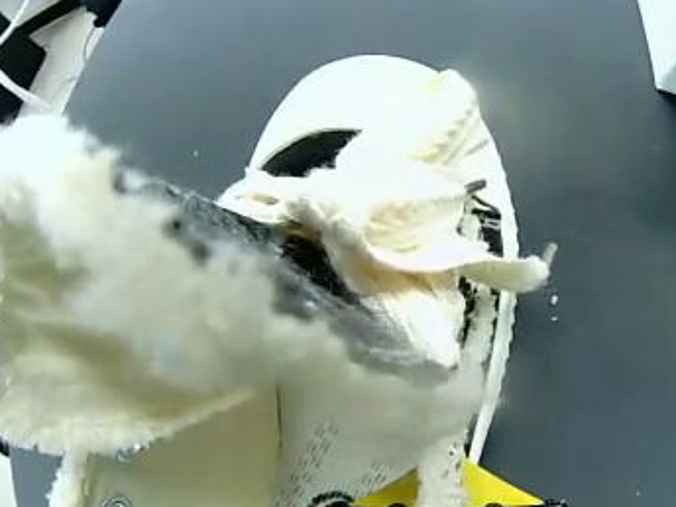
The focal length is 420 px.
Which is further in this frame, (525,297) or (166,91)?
(166,91)

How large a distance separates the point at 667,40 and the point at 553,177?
0.108 meters

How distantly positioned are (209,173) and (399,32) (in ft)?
0.373

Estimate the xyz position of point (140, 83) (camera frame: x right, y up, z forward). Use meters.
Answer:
(-0.128, 0.106, 0.222)

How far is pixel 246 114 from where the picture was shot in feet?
0.637

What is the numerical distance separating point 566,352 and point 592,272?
35 mm

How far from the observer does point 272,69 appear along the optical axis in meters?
0.198

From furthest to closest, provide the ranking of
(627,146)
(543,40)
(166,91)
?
(166,91) > (543,40) > (627,146)

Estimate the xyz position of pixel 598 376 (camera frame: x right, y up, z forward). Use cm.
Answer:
(10.0, -4.7, 13.3)

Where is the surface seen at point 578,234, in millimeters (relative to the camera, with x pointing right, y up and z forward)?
(95, 10, 147)

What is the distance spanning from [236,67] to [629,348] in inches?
9.12

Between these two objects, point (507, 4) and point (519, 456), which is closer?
point (519, 456)

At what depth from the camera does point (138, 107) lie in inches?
8.54

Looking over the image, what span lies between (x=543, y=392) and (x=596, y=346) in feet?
0.094

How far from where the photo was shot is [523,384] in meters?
0.140

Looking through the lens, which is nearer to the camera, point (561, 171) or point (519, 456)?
point (519, 456)

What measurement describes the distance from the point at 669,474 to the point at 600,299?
86 mm

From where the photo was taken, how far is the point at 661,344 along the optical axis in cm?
12.9

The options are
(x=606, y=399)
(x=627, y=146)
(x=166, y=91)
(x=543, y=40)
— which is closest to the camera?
(x=606, y=399)

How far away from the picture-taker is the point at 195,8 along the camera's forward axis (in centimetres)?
23.0

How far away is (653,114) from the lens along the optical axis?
0.494 feet

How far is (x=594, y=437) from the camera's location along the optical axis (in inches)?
5.03

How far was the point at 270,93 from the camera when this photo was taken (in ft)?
0.637
